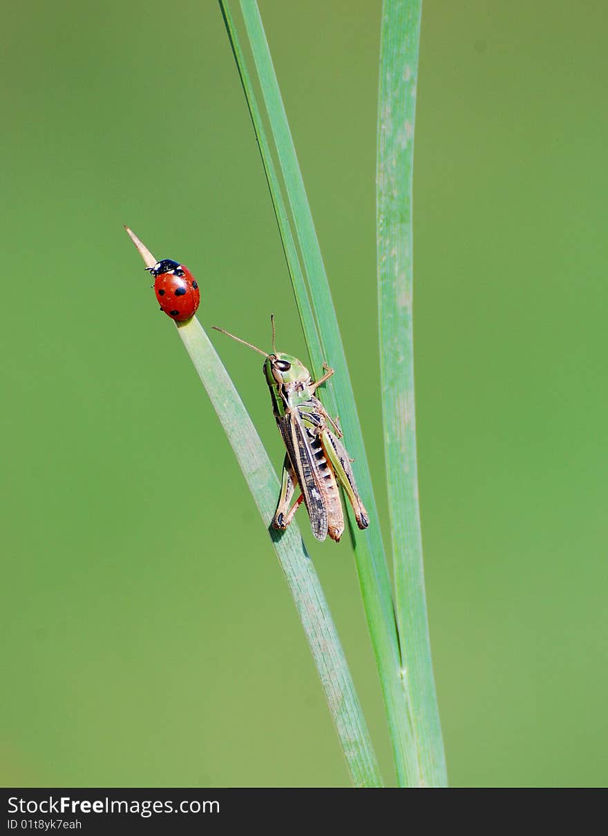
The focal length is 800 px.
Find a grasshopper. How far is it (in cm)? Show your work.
Location: (309, 447)
Opposite edges: (272, 317), (337, 541)
Span in pixels = sqrt((337 - 272)^2 + (541 - 317)^2) = 233 px
True span: about 2.7 cm
Depth = focal length * true span / span in pixels = 800 * 2.7 / 233 = 9.3 cm
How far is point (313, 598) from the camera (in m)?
0.066
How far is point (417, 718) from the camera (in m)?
0.069
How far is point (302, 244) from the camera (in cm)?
6.6
